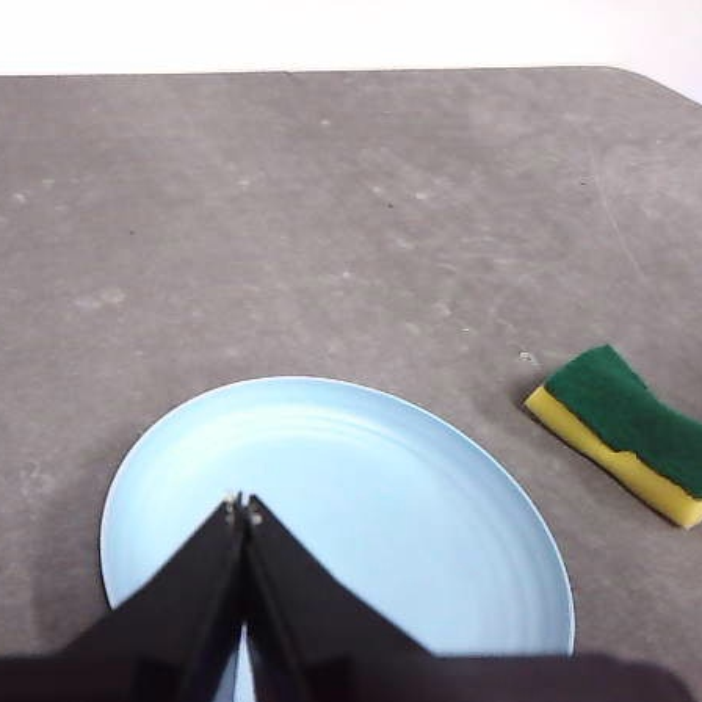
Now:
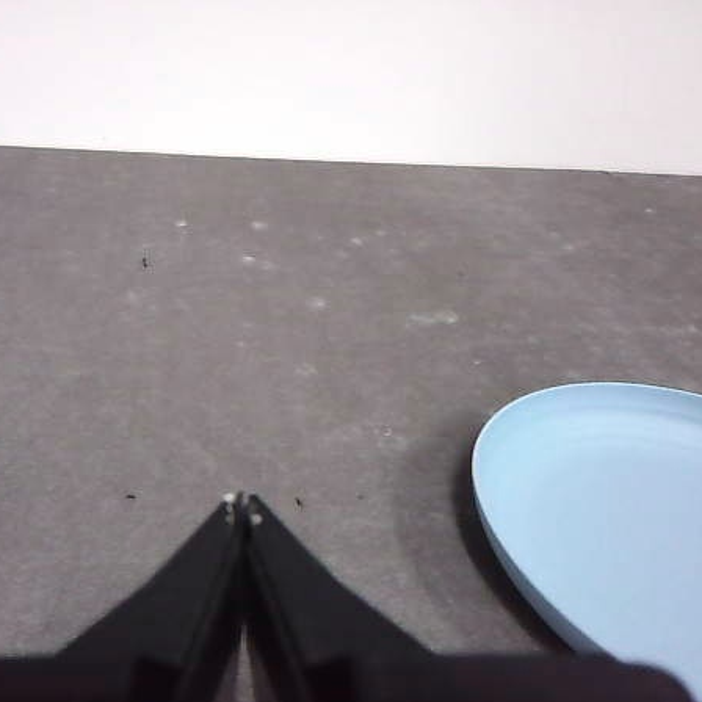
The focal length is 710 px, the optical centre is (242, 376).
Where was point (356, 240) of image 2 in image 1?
[19, 197]
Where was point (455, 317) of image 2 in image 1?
[121, 295]
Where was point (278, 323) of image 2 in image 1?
out of view
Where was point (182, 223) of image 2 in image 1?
out of view
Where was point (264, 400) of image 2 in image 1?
out of view
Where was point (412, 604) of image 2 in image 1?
hidden
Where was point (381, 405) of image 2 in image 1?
[31, 434]
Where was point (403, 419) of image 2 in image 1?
[54, 448]
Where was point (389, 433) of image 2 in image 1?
[36, 472]
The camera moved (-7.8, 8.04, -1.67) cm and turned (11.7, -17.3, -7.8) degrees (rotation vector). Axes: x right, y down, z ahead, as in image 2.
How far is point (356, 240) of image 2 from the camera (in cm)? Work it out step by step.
Same point in image 1: (19, 197)
Lens distortion: small
Without the rotation = (19, 197) rotated by (-11.7, 17.3, 7.8) degrees = (258, 338)
Shift in x = 258 - 356 = -98 px
Pixels from centre = 258 - 242 = 16 px
Depth = (focal length * move right - pixels from centre * move ahead) / shift = (710 * (-7.8) - 16 * (-1.67)) / (-98) = (-5538 - (-26.72)) / (-98) = -5511.28 / (-98) = 56.2 cm
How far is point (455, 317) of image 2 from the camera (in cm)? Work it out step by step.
Same point in image 1: (121, 295)
Lens distortion: small
Without the rotation = (121, 295) rotated by (-11.7, 17.3, 7.8) degrees = (339, 440)
Shift in y = 440 - 317 = 123 px
Pixels from centre = 440 - 376 = 64 px
Depth = (focal length * move down - pixels from centre * move ahead) / shift = (710 * 8.04 - 64 * (-1.67)) / 123 = (5708.4 - (-106.88)) / 123 = 5815.28 / 123 = 47.3 cm
